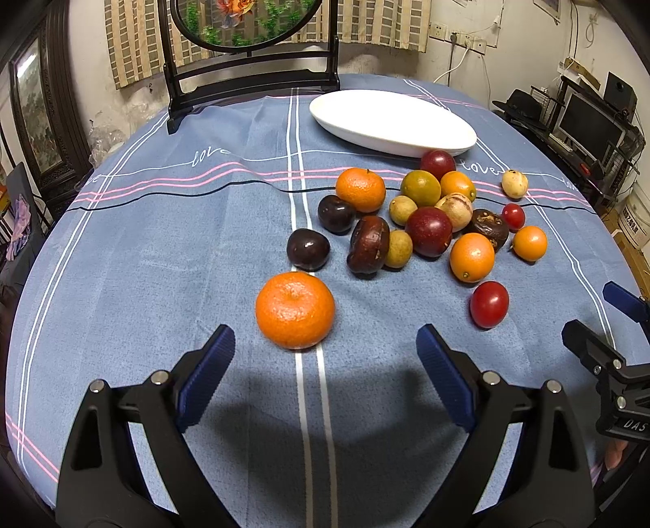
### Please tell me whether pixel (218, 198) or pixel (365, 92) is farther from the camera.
Pixel (365, 92).

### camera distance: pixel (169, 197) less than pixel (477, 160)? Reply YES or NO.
YES.

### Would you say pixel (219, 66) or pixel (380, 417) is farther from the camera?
Pixel (219, 66).

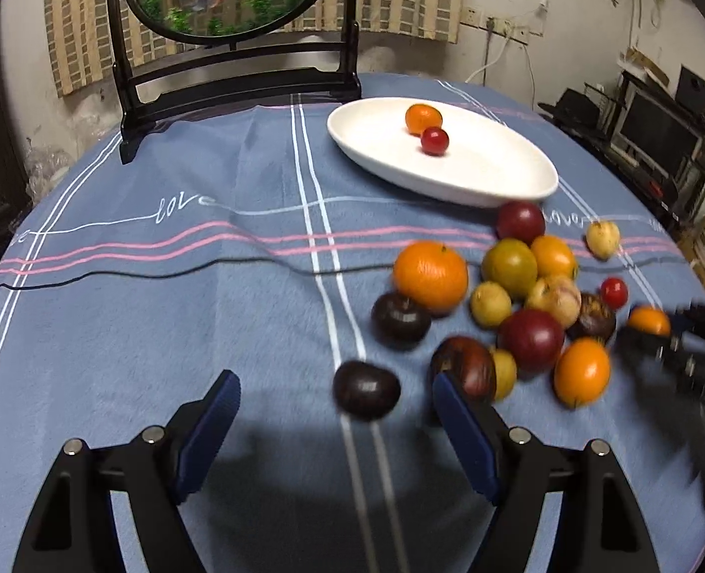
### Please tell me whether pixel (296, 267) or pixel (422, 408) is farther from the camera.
Pixel (296, 267).

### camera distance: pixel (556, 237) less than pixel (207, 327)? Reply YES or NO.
NO.

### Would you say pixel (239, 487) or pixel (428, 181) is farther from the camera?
Pixel (428, 181).

